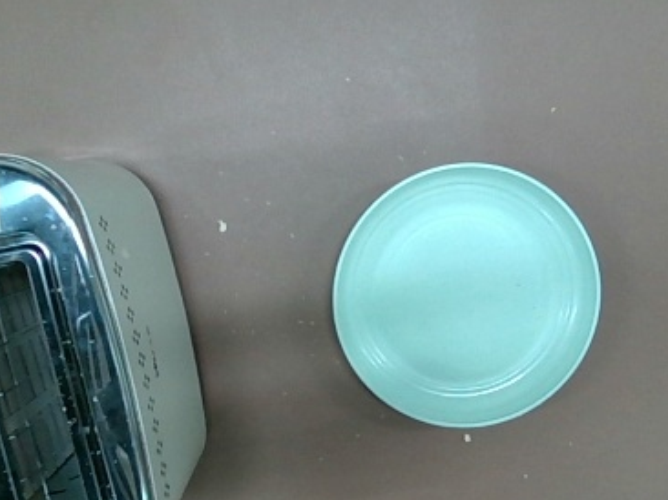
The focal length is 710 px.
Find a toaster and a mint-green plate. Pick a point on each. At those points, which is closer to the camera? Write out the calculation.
Toaster: at (137, 349), depth ≈ 39.7 cm
Mint-green plate: at (469, 292), depth ≈ 54.2 cm
Depths: 39.7 < 54.2
Closer: toaster
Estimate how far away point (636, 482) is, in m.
0.571
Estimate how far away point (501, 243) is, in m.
0.536
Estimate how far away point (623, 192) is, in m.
0.541
